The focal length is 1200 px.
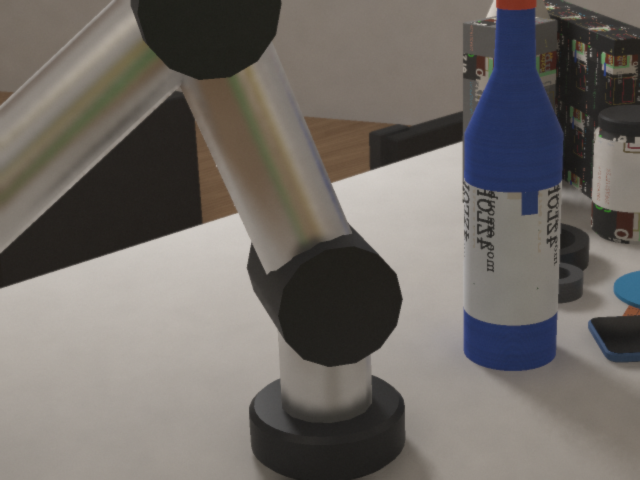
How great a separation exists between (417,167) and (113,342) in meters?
0.577

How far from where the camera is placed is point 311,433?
80.7cm

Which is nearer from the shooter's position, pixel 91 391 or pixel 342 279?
pixel 342 279

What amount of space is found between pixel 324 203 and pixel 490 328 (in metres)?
0.243

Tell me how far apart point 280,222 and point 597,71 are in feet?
2.142

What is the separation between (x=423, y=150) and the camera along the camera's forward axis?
10.241ft

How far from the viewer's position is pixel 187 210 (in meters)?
2.964

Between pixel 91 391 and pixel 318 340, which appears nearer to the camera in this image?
pixel 318 340

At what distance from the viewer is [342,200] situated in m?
1.386

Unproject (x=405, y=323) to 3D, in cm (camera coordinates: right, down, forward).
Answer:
(7.5, 7.3, 105.5)

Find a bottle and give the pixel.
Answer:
(512, 206)

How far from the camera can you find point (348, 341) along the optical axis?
787mm

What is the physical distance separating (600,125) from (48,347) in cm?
58.2

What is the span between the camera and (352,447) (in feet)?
2.634

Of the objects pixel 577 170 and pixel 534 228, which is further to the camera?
pixel 577 170

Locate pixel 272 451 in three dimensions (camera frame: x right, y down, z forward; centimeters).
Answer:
(-3.2, 14.4, 81.8)

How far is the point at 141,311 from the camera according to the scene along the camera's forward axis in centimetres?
110.2

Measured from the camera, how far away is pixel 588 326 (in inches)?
40.28
